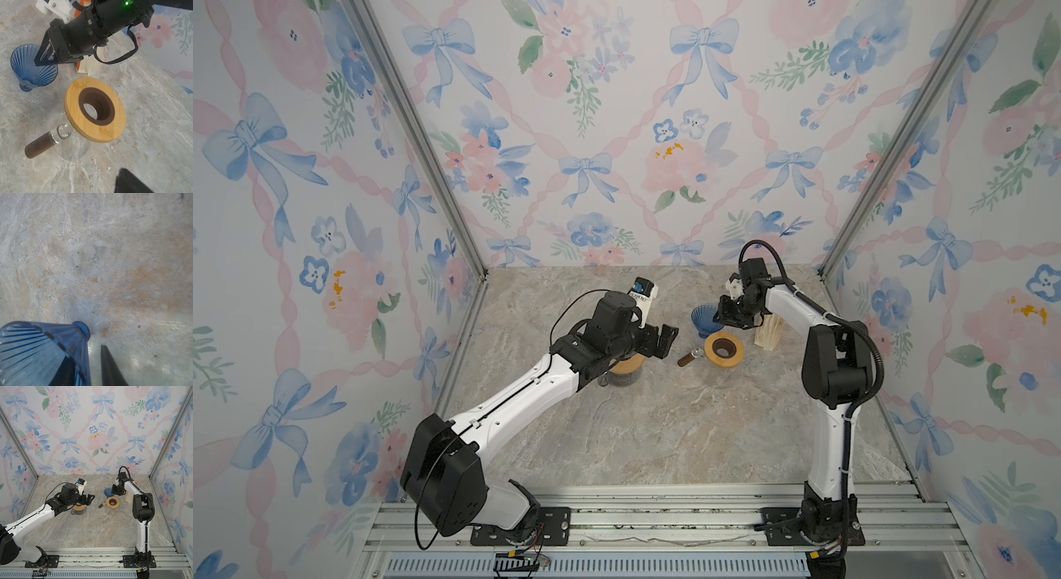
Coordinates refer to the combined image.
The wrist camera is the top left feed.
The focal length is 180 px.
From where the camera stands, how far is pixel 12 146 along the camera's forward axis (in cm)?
31.2

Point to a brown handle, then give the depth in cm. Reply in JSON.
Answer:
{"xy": [37, 147], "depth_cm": 27.7}

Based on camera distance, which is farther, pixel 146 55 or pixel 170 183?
pixel 146 55

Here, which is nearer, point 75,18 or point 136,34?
point 75,18

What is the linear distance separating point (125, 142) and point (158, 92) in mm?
207

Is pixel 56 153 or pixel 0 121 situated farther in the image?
pixel 56 153

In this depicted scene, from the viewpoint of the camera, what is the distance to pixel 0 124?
0.315m

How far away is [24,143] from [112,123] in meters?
0.163

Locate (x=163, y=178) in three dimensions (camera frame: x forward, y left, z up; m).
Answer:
(0.463, -0.124, -0.156)

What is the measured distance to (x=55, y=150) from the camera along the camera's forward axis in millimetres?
355

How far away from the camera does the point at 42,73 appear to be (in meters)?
0.350

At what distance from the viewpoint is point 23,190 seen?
0.294 m

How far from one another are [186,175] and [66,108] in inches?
13.69

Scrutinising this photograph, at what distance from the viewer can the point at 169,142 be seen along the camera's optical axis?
1.713 ft

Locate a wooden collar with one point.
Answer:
(95, 110)

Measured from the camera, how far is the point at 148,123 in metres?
0.518

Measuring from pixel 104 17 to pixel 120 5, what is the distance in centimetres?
2.6

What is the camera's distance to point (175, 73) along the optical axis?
707mm

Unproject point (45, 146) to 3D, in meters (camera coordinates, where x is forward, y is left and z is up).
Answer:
(0.274, 0.078, -0.073)
